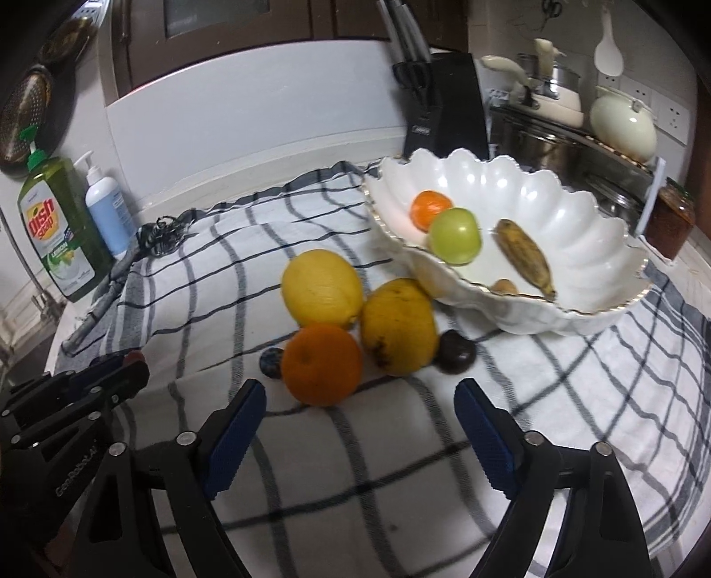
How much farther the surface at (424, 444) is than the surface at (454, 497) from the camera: 1 in.
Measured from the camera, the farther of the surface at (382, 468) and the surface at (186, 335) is the surface at (186, 335).
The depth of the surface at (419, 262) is 6 in.
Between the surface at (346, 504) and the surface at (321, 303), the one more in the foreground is the surface at (346, 504).
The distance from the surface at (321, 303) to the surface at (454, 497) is 5 in.
